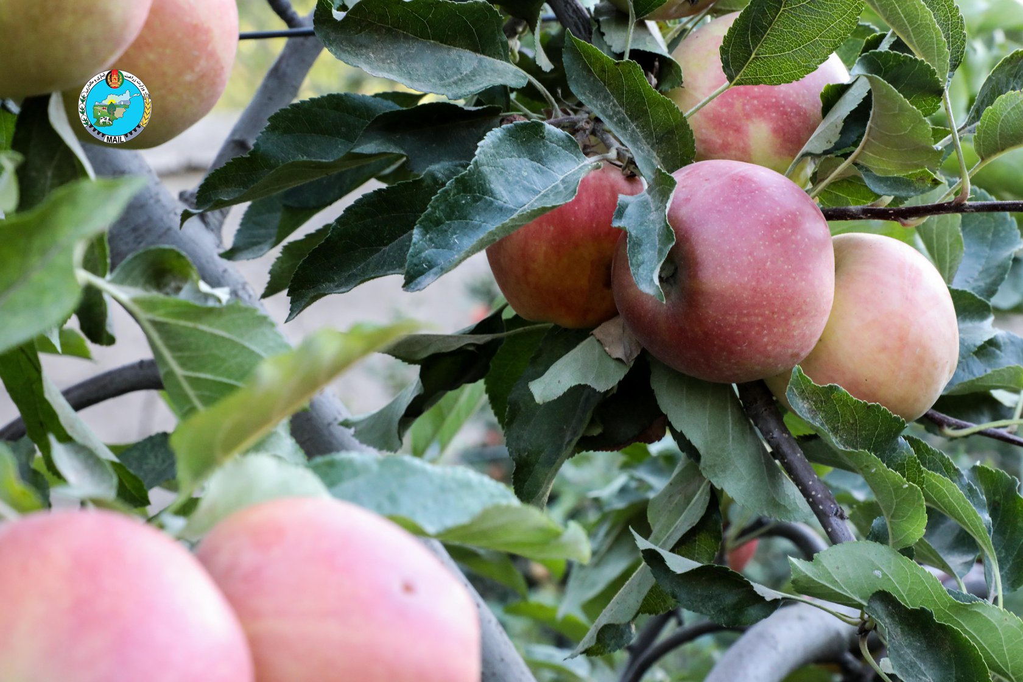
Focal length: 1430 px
Distance of the cluster of apples at <745, 257> from the lens? [cm] -> 48.6
Depth reading at the thin twig at <794, 459>? [cm] -> 51.6
What distance separates the ripe apple at <735, 275> from the camera? [cm] -> 48.6
How far is the spot at pixel <977, 331> beyond the green leaf at <450, 504> as seen from the camera? [cm] -> 26.2
Please tell me whether the spot at pixel <431, 115> or the spot at pixel <21, 39> is farther from the camera. -> spot at pixel <431, 115>
does the spot at pixel <161, 92> exceed 110cm in distance from the camera
Reply YES or NO. -> NO.
